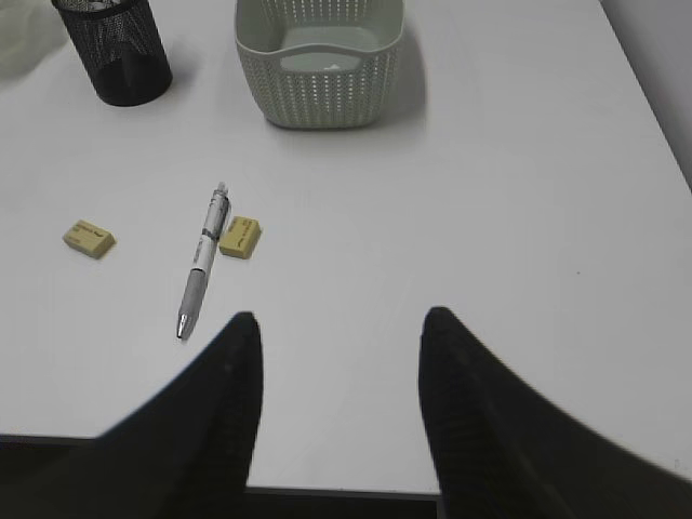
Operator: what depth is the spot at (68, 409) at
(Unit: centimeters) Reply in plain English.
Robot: Around 34.0 cm.
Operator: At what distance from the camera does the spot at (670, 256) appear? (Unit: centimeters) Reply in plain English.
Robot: 40.3 cm from the camera.
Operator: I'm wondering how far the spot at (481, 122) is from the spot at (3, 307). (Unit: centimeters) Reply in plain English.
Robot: Looks like 42.2 cm.
